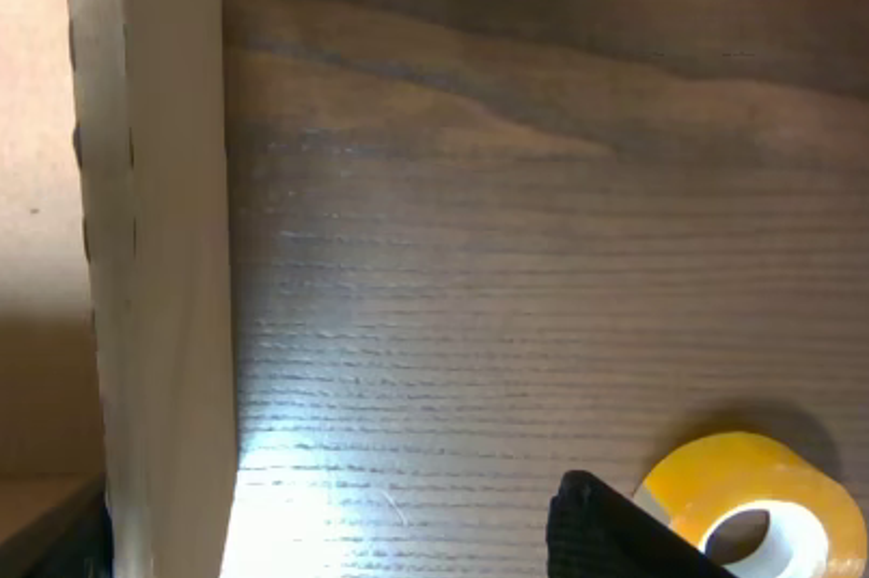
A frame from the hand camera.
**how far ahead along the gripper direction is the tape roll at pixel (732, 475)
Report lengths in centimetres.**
6.9

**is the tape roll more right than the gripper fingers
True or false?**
True.

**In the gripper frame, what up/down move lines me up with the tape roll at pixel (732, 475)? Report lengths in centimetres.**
down by 5.0

